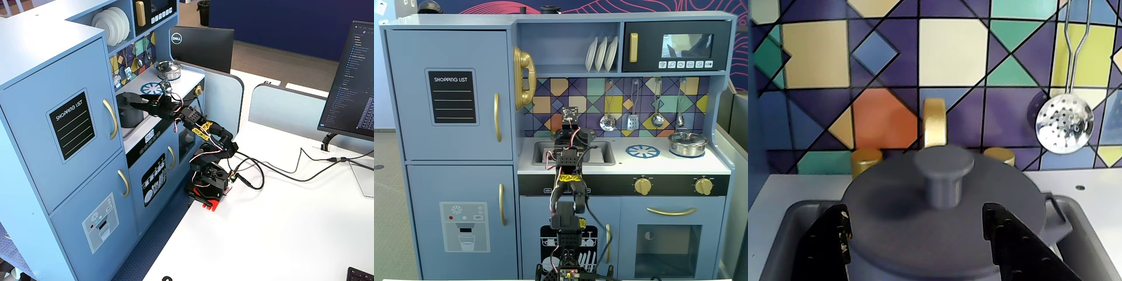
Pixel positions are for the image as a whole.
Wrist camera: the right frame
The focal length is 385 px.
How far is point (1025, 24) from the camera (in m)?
0.32
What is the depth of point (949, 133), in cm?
35.6
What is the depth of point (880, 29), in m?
0.31
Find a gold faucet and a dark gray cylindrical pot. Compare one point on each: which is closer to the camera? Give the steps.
Gold faucet: at (935, 123), depth ≈ 26.6 cm
Dark gray cylindrical pot: at (1052, 213), depth ≈ 20.6 cm
Compare the depths: 20.6 < 26.6
Answer: dark gray cylindrical pot
